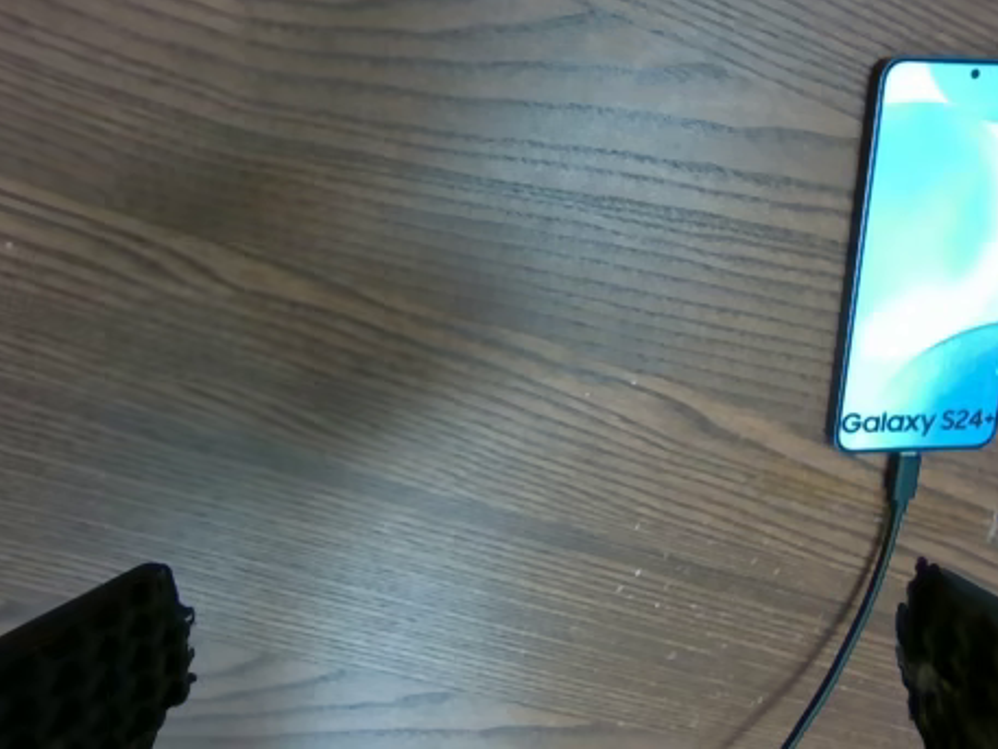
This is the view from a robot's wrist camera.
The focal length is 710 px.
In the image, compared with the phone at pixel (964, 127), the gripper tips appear lower.
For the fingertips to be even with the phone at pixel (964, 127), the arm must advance 211 millimeters.
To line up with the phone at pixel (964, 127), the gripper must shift right.
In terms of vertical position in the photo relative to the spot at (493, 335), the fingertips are further down.
